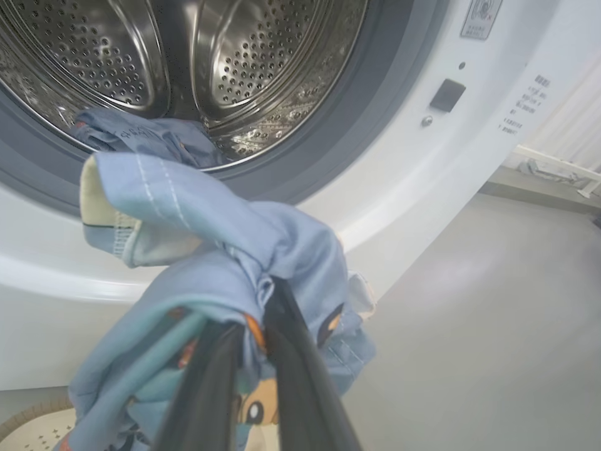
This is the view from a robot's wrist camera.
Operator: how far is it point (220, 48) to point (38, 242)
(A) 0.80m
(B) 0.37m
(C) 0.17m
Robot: (B) 0.37m
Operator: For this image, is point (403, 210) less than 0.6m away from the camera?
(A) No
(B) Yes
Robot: (B) Yes
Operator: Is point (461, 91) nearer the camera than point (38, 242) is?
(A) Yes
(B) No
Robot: (B) No
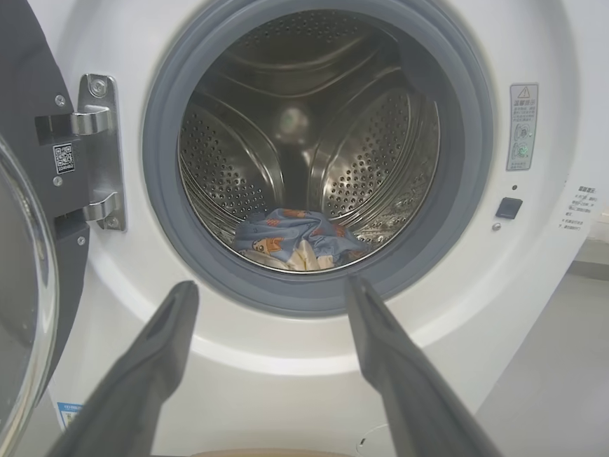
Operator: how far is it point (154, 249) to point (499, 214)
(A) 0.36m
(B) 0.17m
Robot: (A) 0.36m
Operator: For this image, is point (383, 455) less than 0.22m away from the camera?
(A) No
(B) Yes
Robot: (A) No
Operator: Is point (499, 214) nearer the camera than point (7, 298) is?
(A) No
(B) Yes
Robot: (A) No
